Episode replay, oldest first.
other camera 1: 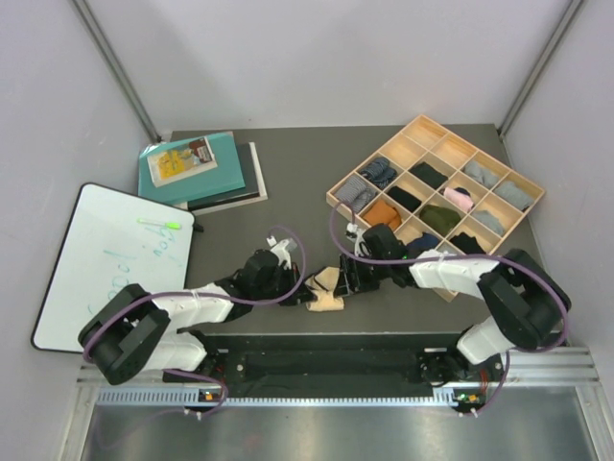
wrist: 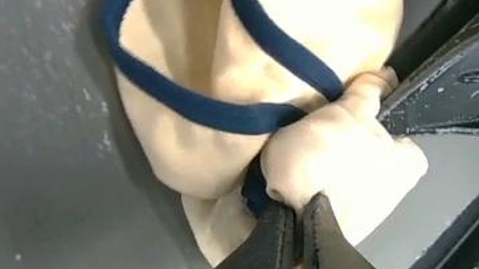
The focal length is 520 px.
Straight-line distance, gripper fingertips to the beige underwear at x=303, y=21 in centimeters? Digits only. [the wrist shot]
5.3
